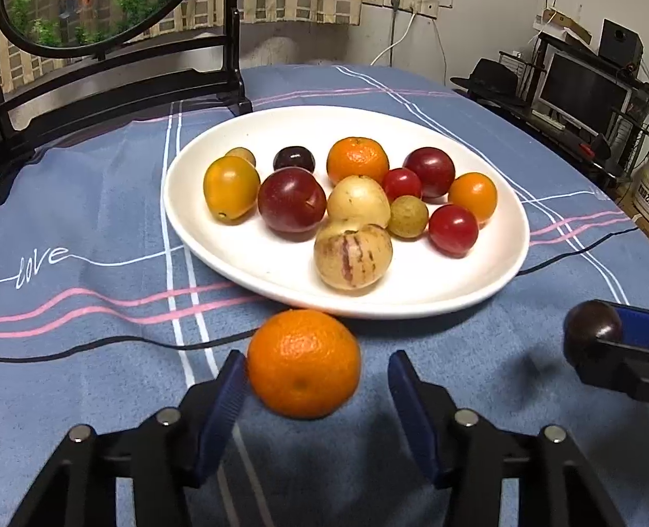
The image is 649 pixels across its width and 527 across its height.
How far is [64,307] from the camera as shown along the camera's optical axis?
0.441ft

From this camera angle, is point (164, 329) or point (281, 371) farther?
point (164, 329)

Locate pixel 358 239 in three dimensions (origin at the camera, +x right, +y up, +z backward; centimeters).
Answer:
(1.5, 1.1, -14.3)

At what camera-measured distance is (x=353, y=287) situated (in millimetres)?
149

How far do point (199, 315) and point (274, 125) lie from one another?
0.20 meters

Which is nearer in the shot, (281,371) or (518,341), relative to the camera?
(281,371)

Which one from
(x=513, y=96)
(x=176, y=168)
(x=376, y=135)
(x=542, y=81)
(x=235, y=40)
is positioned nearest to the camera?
(x=176, y=168)

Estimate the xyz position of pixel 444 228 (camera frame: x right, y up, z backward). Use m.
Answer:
(0.072, 0.021, -0.180)

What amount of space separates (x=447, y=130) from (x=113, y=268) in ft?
1.23

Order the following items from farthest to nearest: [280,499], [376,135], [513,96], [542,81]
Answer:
1. [542,81]
2. [513,96]
3. [376,135]
4. [280,499]

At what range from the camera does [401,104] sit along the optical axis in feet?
1.29

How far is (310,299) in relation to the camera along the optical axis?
122mm

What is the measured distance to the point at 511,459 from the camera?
0.06 meters

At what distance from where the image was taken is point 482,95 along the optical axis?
0.97 m

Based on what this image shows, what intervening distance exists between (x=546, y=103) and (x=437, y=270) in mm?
1518

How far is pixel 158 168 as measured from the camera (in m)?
0.25

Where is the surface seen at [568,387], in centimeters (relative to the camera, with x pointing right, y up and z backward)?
(14.0, -6.9, -13.1)

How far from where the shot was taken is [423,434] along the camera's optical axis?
0.07 meters

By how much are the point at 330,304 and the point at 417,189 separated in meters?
0.12

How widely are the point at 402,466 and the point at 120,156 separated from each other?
34.9 centimetres

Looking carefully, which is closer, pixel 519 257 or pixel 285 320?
pixel 285 320

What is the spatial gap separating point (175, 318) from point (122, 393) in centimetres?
4.9

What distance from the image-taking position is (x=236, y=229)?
0.19m
